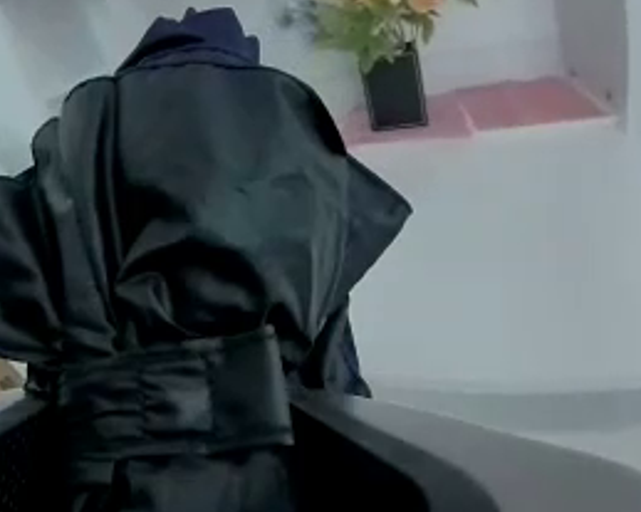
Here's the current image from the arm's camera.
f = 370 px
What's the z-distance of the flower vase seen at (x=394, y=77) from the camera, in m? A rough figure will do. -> 0.55 m
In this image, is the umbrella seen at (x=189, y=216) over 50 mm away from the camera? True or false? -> true
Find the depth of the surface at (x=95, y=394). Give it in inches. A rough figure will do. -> 3 in
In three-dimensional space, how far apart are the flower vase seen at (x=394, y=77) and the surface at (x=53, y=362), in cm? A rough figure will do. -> 58 cm
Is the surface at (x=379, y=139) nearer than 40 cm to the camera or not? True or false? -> false
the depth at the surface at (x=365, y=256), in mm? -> 123 mm
